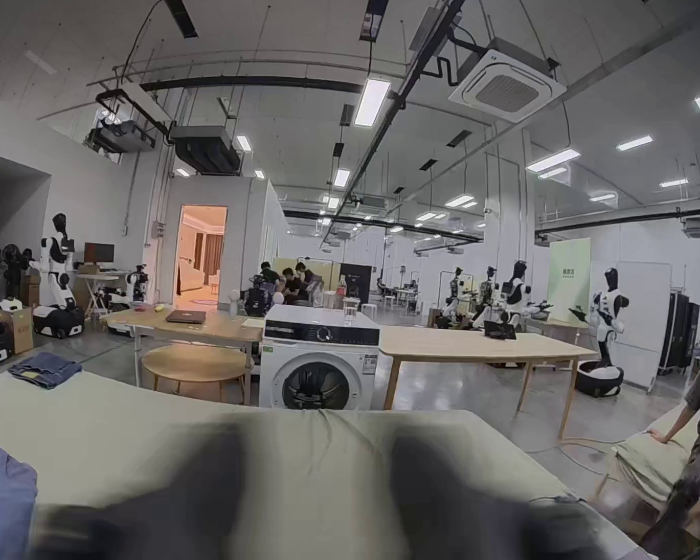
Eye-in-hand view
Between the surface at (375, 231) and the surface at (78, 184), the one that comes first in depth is the surface at (78, 184).
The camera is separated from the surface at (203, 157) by 16.0 ft.
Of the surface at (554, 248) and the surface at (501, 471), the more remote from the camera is the surface at (554, 248).
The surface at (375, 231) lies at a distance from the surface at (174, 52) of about 22.1 ft.
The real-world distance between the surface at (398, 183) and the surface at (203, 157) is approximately 19.3 ft.
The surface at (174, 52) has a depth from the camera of 12.2 ft.
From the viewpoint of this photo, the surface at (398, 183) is 28.8 ft away.
